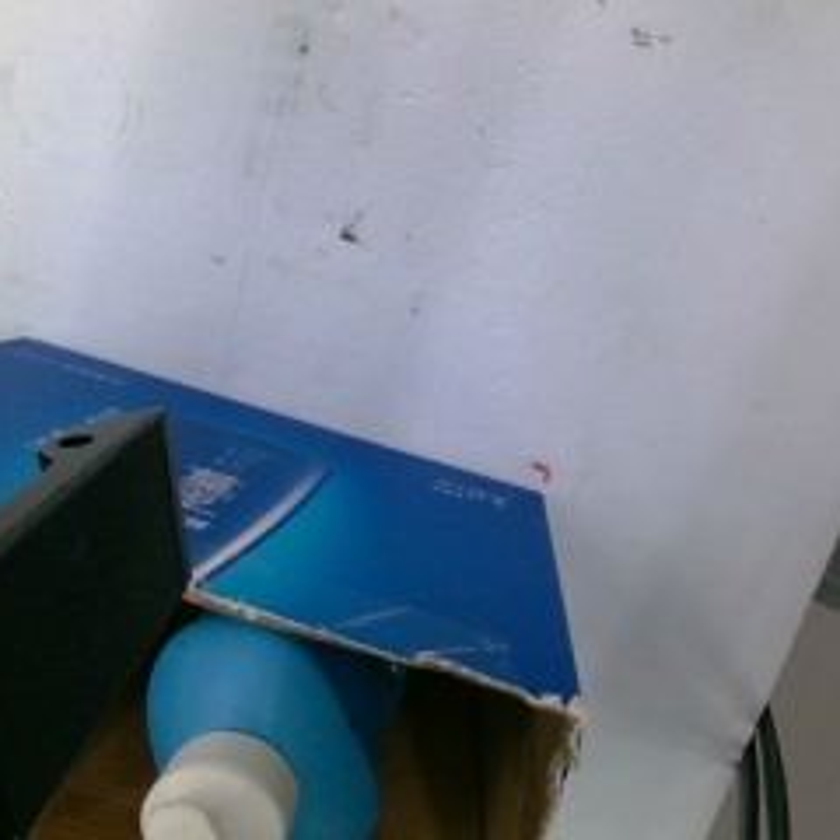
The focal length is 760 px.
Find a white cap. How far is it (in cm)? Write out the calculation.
Location: (222, 796)
Edges: (155, 785), (295, 785)
Span in pixels = 295 - 155 = 140 px
True span ≈ 3.1 cm
Depth = focal length × true span / span in pixels = 760 × 3.1 / 140 = 16.8 cm
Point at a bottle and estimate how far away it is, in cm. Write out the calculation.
Location: (271, 705)
Edges: (150, 724), (380, 737)
Span in pixels = √((380 - 150)² + (737 - 724)²) = 230 px
True span ≈ 6.0 cm
Depth = focal length × true span / span in pixels = 760 × 6.0 / 230 = 19.8 cm
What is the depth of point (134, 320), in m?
0.335
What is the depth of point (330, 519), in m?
0.257
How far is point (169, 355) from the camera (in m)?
0.339
